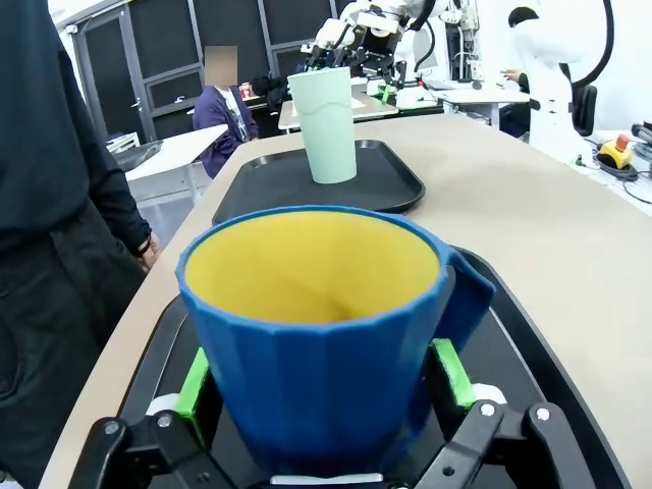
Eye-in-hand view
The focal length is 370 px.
### What's the spatial distance between the spot at pixel (422, 95) and the spot at pixel (313, 97), in centimeters?
around 150.4 cm

### What's the distance to the spot at pixel (344, 77) from the camera position, in centimeters?
around 45.3 cm

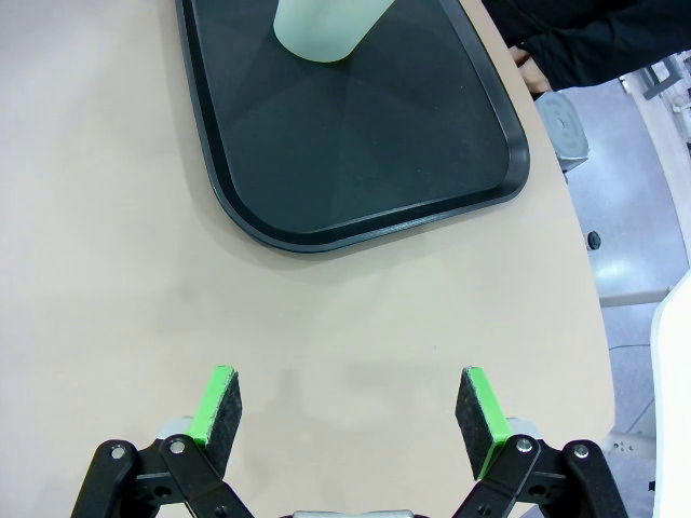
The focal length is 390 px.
### What's the spatial distance between the spot at pixel (441, 78) and the spot at pixel (313, 480), in centimeters?
around 32.6 cm

### What's the distance to the spot at pixel (491, 28) from the camera position, in centimeters?
around 34.4 cm

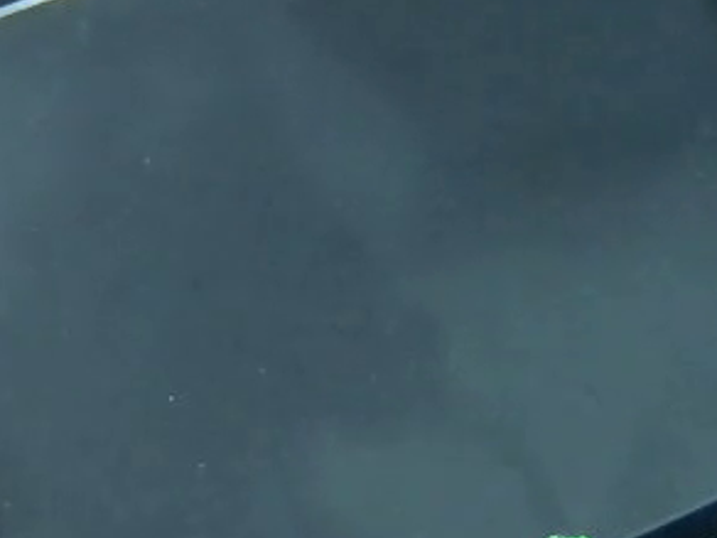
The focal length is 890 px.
### What's the spatial distance between the spot at pixel (337, 99) and the spot at pixel (580, 472), in centimeters?
around 14.3 cm

### What's the distance to the spot at pixel (293, 87) from the camera position, in centimeters?
around 28.6 cm

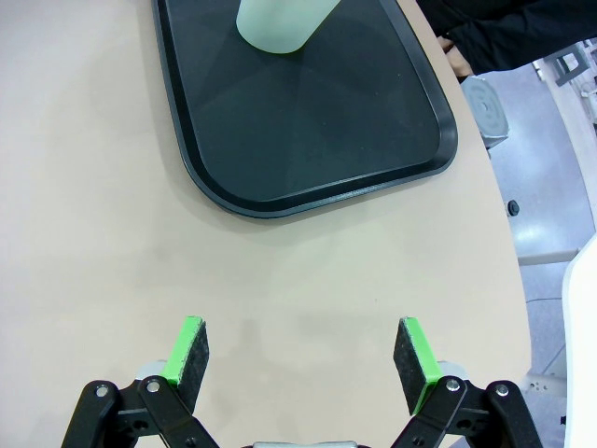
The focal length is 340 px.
### What's the spatial distance between the spot at pixel (289, 161) and the spot at pixel (36, 274), in centimeters?
around 20.6 cm

### What's the distance to the spot at pixel (36, 274) from the camera position, in centimeters?
around 18.2 cm

